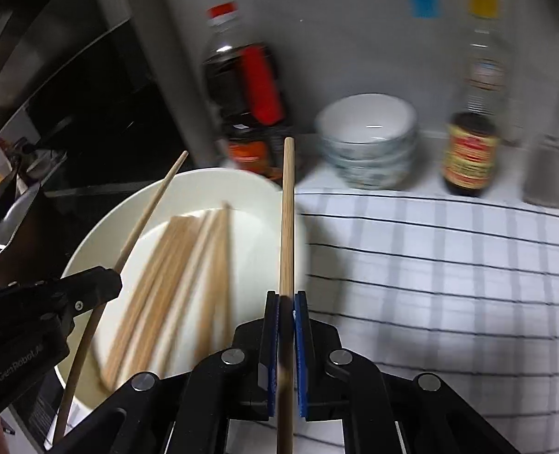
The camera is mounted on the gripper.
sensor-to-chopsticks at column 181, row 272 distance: 30 centimeters
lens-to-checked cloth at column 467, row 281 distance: 24 centimeters
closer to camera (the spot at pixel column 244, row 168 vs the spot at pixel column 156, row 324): the spot at pixel column 156, row 324
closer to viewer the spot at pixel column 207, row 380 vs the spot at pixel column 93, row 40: the spot at pixel column 207, row 380
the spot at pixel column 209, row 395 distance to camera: 6 centimeters
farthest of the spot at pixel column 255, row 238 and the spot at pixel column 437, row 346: the spot at pixel column 255, row 238
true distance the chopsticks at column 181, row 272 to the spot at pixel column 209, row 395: 26 centimeters
